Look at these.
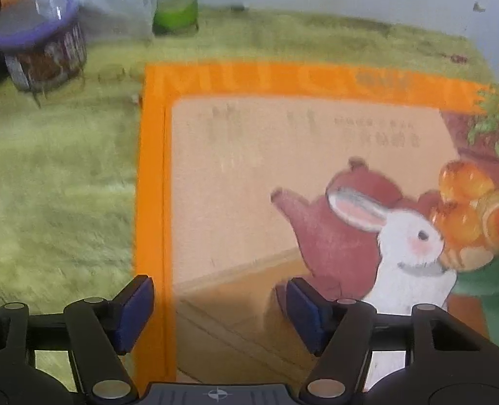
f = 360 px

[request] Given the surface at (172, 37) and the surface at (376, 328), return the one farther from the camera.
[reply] the surface at (172, 37)
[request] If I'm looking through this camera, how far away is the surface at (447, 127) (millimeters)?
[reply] 257 mm
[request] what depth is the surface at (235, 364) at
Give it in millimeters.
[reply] 166 mm
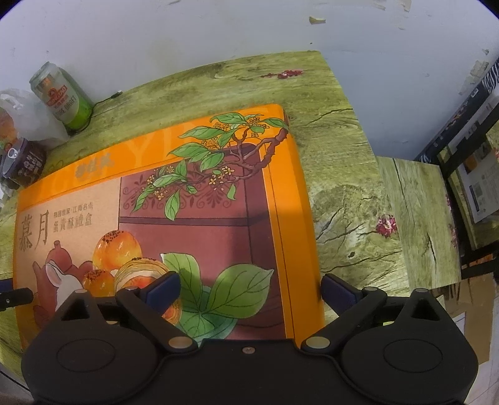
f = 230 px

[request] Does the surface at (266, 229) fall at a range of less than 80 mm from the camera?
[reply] nope
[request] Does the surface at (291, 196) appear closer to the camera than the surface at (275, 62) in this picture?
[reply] yep
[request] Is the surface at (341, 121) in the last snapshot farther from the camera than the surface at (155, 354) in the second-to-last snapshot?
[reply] yep
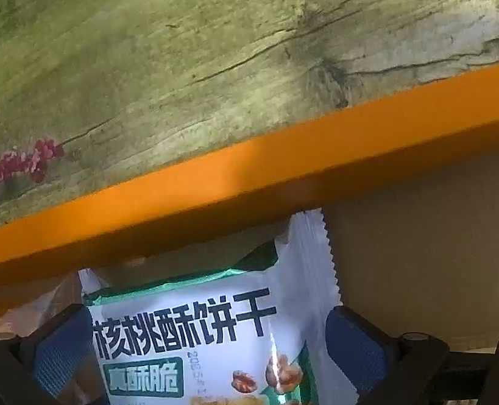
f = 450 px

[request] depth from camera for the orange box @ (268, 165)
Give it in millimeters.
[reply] 133 mm
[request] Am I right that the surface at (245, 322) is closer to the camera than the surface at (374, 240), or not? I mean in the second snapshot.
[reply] yep
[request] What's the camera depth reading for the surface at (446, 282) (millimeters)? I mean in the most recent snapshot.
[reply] 157 mm
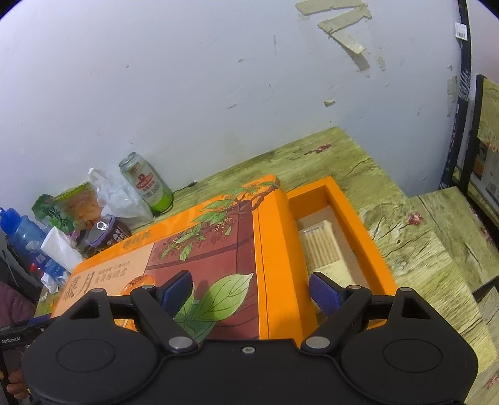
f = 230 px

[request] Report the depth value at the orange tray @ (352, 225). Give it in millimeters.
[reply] 274 mm
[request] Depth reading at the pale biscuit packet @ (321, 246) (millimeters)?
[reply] 275 mm
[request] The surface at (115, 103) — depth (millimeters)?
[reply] 419 mm
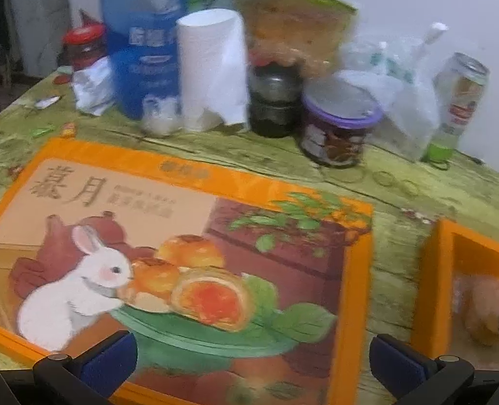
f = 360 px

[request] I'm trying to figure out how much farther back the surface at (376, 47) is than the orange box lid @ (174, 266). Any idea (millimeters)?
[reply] 147 mm
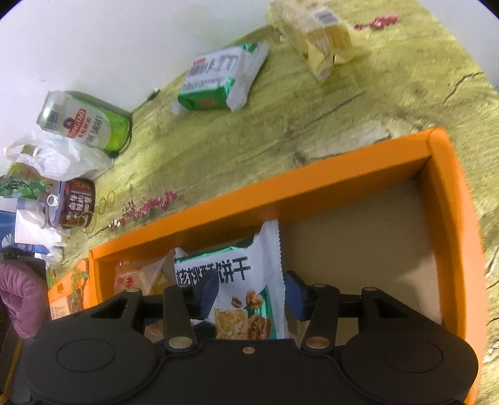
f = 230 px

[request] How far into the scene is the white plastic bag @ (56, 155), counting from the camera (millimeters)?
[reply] 264 mm
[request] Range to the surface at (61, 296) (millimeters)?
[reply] 380 mm
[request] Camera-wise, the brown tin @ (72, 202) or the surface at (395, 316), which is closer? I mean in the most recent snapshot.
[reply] the surface at (395, 316)
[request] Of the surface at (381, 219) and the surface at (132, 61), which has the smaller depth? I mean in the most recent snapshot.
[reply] the surface at (381, 219)
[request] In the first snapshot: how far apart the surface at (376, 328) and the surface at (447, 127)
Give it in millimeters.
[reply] 225 mm
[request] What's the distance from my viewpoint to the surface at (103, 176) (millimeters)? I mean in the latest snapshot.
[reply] 371 mm
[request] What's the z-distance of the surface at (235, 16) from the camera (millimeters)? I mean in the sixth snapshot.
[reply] 210 mm
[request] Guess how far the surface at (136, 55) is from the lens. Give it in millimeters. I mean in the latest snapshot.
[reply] 233 mm
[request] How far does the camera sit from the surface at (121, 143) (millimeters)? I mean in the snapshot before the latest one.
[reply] 467 mm
